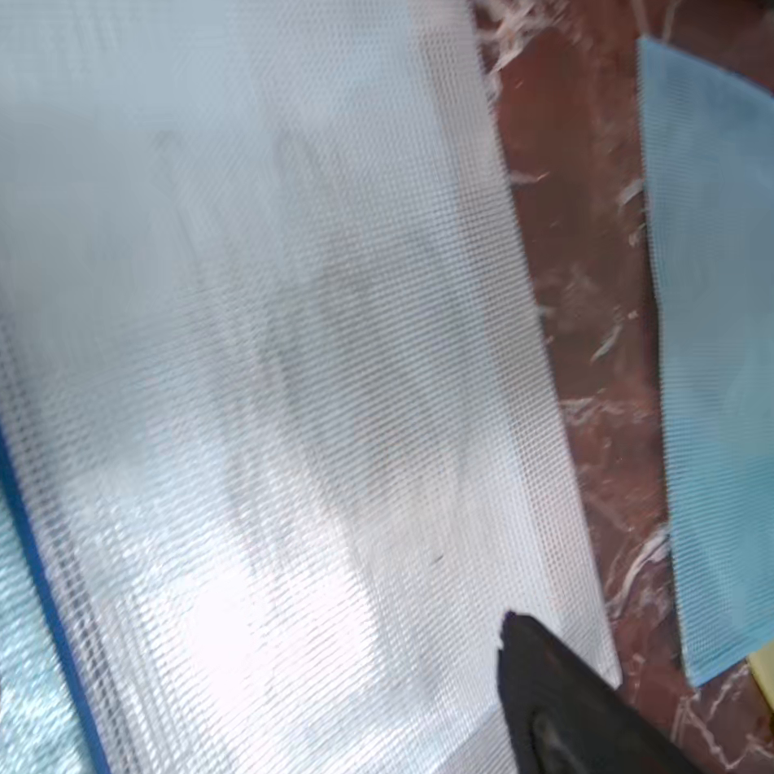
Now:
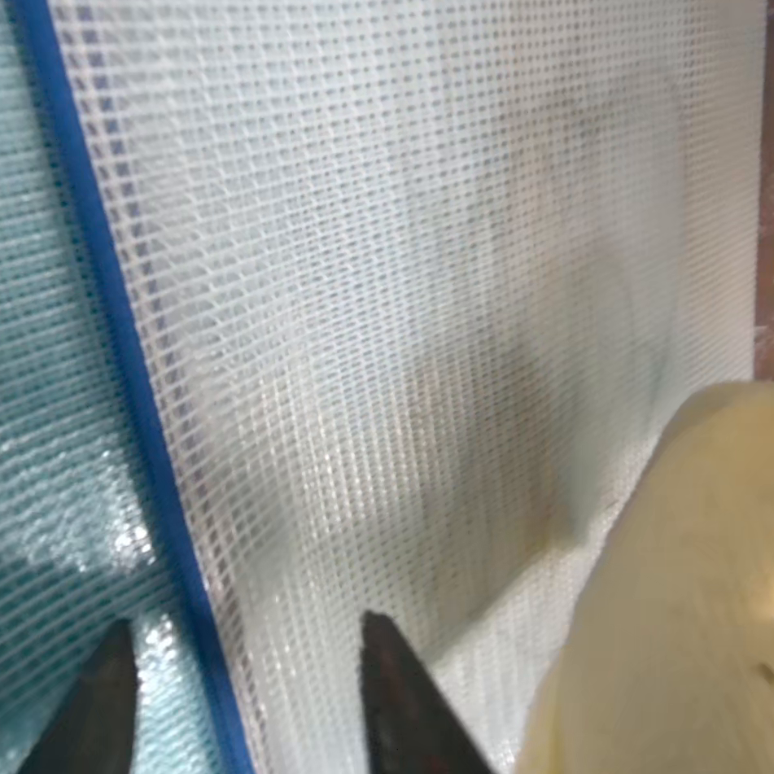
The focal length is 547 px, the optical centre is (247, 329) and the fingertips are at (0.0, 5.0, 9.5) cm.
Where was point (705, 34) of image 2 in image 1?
[457, 208]
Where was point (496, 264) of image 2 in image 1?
[289, 386]
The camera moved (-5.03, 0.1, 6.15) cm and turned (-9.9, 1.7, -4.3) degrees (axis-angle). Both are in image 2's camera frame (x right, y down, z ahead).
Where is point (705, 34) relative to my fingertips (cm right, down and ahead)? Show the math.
Match in image 1: (457, 208)
Lens distortion: small
Corrected for the turn = (457, 208) rotated by (9.9, -1.7, 4.3) degrees = (461, 123)
Shift in x = 461 - 705 = -244 px
Pixels from centre = 461 - 247 = 214 px
Depth = (focal length * move right - pixels from centre * move ahead) / shift = (547 * (-5.03) - 214 * 6.15) / (-244) = (-2751.41 - 1316.1) / (-244) = -4067.51 / (-244) = 16.7 cm
Right of the camera ~ 14.0 cm
Down from the camera ~ -8.5 cm
Offset = (right, down, depth) - fingertips = (14.0, -8.5, 16.7) - (0.0, 5.0, 9.5) = (14.0, -13.5, 7.2) cm
Between the fingers? no
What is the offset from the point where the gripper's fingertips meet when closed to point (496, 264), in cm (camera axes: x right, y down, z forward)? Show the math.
Match in image 1: (289, 386)
Lens distortion: small
Corrected for the turn = (289, 386) rotated by (9.9, -1.7, 4.3) degrees = (272, 294)
Shift in x = 272 - 496 = -224 px
Pixels from centre = 272 - 247 = 25 px
Depth = (focal length * move right - pixels from centre * move ahead) / shift = (547 * (-5.03) - 25 * 6.15) / (-224) = (-2751.41 - 153.75) / (-224) = -2905.16 / (-224) = 13.0 cm
Right of the camera = (x - centre x) * depth / focal length = (496 - 247) * 13.0 / 547 = 5.9 cm
Down from the camera = (y - centre y) * depth / focal length = (264 - 329) * 13.0 / 547 = -1.5 cm
Offset = (right, down, depth) - fingertips = (5.9, -1.5, 13.0) - (0.0, 5.0, 9.5) = (5.9, -6.5, 3.5) cm
Between the fingers? no
